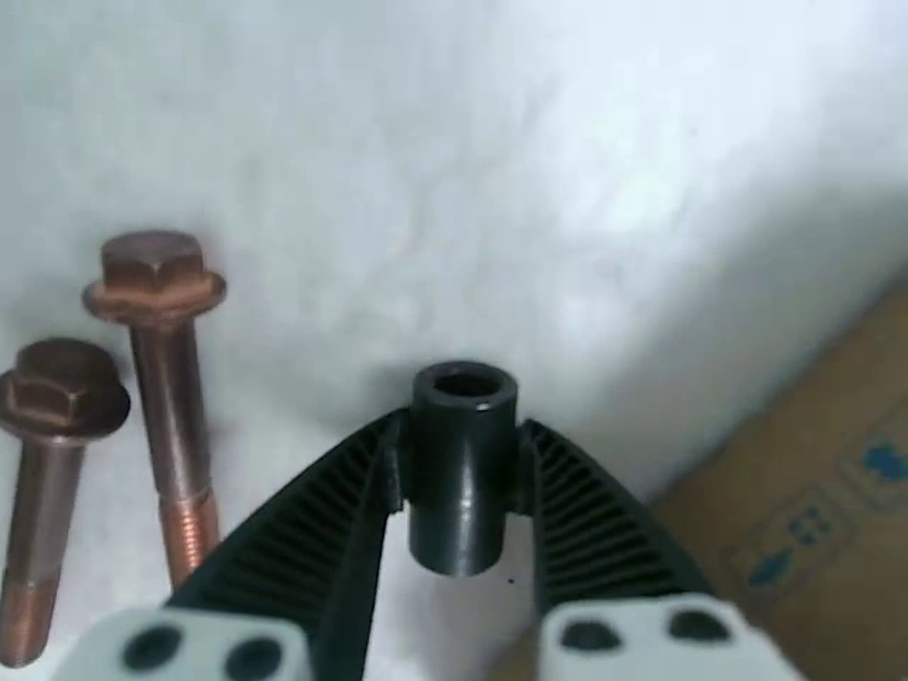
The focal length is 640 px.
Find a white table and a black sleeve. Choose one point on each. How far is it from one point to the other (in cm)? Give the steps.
White table: at (497, 170), depth ≈ 10.2 cm
Black sleeve: at (461, 470), depth ≈ 11.8 cm
Offset in the image plane ≈ 5.1 cm
Depth offset = 11.8 − 10.2 = 1.6 cm
Distance = √(offset in the image plane² + depth offset²) = √(5.1² + 1.6²) = 5.3 cm
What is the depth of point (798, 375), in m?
0.122
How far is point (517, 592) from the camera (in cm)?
15.4
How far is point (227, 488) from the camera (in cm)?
12.8
